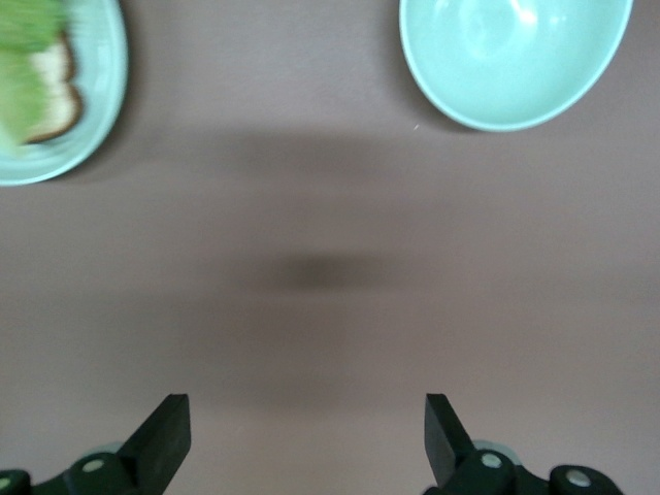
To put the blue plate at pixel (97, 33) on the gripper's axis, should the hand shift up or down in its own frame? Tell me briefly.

Move up.

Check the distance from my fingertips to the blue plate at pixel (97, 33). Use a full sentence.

The Euclidean distance from the gripper fingertips to the blue plate at pixel (97, 33) is 27.9 cm.

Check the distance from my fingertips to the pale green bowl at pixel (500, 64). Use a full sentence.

The Euclidean distance from the gripper fingertips to the pale green bowl at pixel (500, 64) is 25.7 cm.

